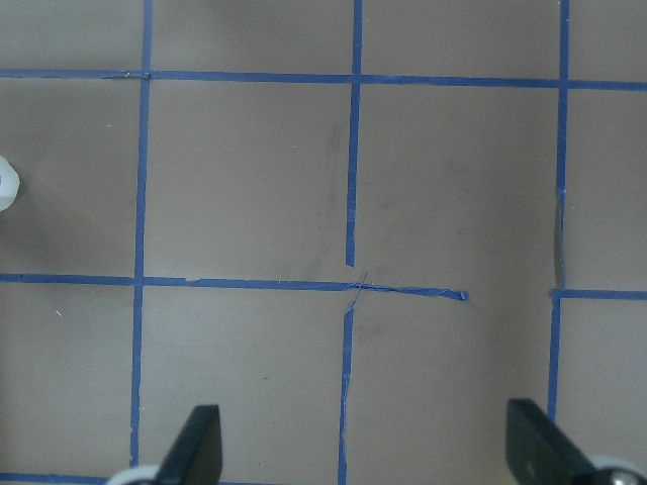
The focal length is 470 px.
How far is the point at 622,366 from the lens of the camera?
53.6 cm

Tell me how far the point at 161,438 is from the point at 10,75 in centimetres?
45.6

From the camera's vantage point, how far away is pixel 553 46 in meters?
0.528

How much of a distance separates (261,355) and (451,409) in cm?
22.8

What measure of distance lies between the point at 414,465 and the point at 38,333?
464 mm

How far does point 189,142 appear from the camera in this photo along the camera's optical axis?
1.764ft

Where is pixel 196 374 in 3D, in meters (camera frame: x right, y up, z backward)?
(-0.148, -0.151, -0.544)

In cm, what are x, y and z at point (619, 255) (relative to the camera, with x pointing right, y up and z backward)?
(33.6, -1.3, -53.3)

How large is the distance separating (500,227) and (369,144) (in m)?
0.177

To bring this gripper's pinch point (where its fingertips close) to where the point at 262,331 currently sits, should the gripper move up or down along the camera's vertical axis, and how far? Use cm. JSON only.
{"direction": "down", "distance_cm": 4.4}

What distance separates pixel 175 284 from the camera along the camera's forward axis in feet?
1.778

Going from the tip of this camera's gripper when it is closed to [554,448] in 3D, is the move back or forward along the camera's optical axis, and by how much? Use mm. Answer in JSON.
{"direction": "back", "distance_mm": 45}

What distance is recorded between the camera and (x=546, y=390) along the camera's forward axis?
538 mm

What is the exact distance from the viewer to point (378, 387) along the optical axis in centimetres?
54.1

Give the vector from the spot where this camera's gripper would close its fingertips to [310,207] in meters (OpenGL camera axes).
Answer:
(-0.028, 0.100, -0.377)

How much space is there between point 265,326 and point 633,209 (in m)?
0.440

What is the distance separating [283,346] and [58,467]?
0.997 ft

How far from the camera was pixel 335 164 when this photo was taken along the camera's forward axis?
536mm

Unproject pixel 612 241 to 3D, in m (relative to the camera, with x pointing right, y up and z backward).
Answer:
(0.327, 0.002, -0.533)

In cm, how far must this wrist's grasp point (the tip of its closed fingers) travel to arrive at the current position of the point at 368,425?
41.3

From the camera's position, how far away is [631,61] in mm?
527

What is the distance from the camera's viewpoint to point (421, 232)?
53.6 centimetres
